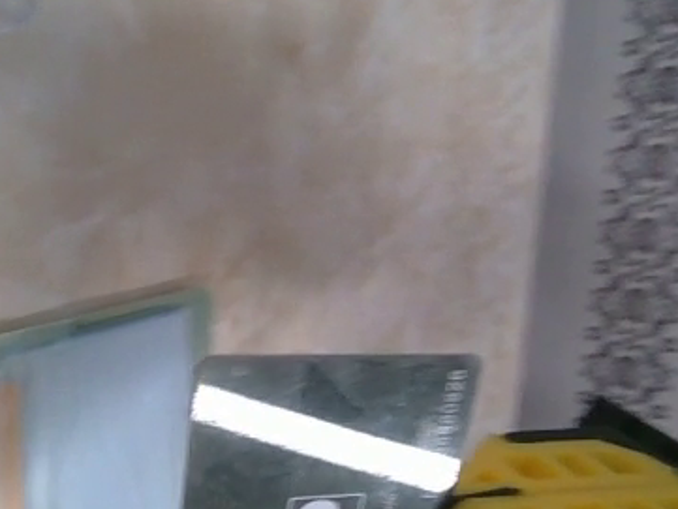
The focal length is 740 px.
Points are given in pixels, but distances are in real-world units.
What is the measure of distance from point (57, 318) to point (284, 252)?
0.370 feet

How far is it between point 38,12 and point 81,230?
0.178 feet

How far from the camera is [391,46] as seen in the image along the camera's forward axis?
0.34 metres

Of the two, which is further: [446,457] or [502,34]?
[502,34]

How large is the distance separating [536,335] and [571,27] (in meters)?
0.26

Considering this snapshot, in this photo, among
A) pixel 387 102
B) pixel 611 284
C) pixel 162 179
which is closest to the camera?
pixel 162 179

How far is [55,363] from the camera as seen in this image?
177mm

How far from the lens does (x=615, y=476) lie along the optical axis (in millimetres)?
169

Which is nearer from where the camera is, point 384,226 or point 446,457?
point 446,457

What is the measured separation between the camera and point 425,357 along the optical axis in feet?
0.43

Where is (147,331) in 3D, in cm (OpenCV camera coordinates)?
(-5.5, 2.2, 20.8)

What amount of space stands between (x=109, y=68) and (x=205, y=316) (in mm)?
87

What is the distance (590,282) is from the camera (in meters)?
0.67

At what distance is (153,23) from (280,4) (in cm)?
6.8

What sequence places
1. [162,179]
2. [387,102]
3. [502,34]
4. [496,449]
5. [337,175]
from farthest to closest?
[502,34], [387,102], [337,175], [162,179], [496,449]

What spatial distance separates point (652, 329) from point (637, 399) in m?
0.06

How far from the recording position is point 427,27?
378mm

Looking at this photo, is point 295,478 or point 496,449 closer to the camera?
point 295,478

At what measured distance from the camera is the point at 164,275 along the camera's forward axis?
22.1cm

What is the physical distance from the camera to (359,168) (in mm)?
329

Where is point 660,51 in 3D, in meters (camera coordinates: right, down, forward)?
(0.247, -0.157, 0.632)

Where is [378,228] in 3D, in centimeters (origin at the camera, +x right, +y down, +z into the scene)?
(1.7, -1.2, 35.5)

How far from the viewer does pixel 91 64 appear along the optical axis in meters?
0.19
